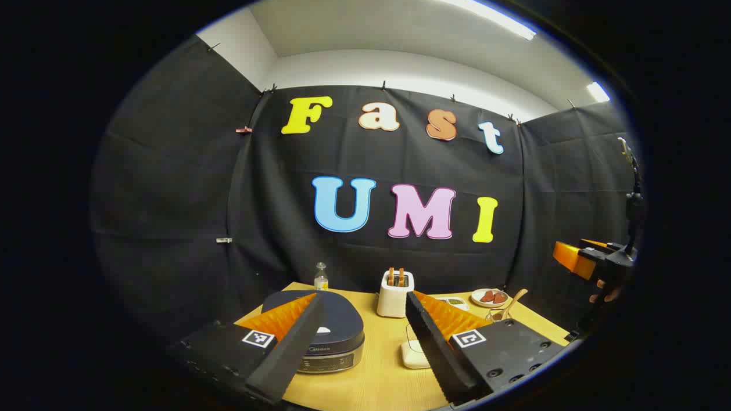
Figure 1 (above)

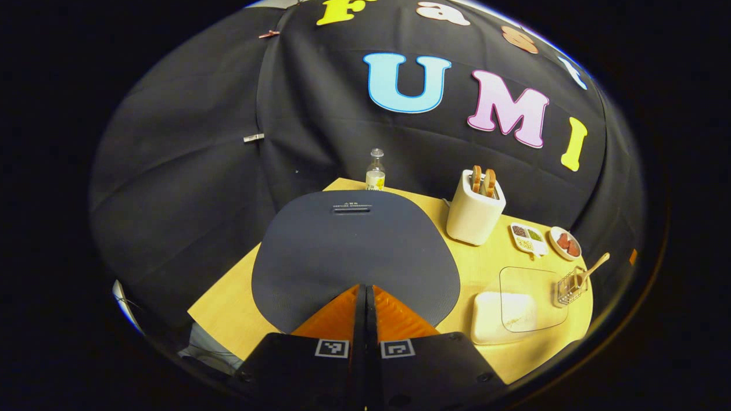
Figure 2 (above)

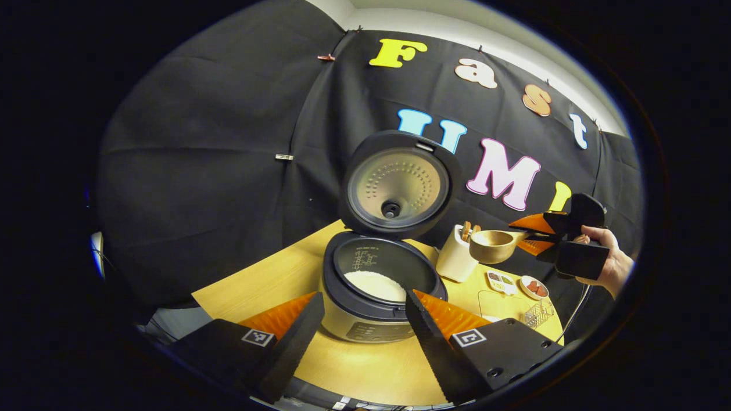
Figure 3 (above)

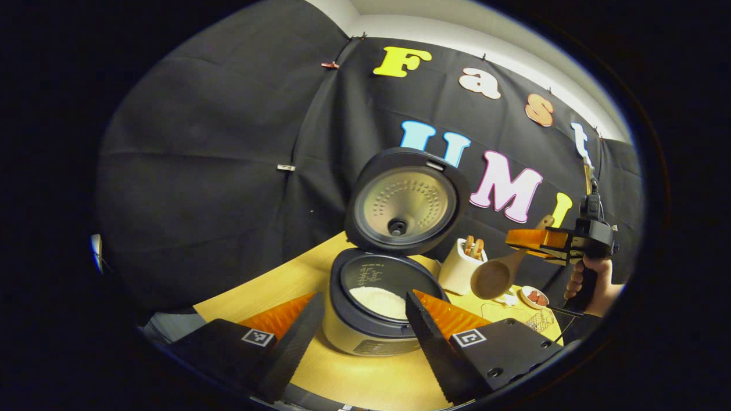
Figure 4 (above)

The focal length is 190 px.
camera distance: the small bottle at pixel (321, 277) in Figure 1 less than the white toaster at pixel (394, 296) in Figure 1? No
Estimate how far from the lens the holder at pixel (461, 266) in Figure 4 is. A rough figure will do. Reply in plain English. Relative to the camera, the holder at pixel (461, 266) in Figure 4 sits at a depth of 20 inches.
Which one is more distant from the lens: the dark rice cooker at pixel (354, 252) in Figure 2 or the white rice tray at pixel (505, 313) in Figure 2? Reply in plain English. Out of the dark rice cooker at pixel (354, 252) in Figure 2 and the white rice tray at pixel (505, 313) in Figure 2, the one further from the camera is the white rice tray.
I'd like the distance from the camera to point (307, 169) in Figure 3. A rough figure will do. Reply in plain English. Relative to the camera, point (307, 169) in Figure 3 sits at a depth of 37 inches.
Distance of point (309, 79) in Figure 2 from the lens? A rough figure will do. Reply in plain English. The depth at point (309, 79) in Figure 2 is 23 inches.
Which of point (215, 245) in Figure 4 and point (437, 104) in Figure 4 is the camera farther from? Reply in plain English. Measured from the camera, the farther of point (215, 245) in Figure 4 and point (437, 104) in Figure 4 is point (437, 104) in Figure 4.
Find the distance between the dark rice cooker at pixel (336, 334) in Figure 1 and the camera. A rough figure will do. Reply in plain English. The dark rice cooker at pixel (336, 334) in Figure 1 has a depth from the camera of 11 inches.
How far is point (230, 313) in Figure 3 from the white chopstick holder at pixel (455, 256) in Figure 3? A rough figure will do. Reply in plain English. The Euclidean distance from point (230, 313) in Figure 3 to the white chopstick holder at pixel (455, 256) in Figure 3 measures 25 inches.
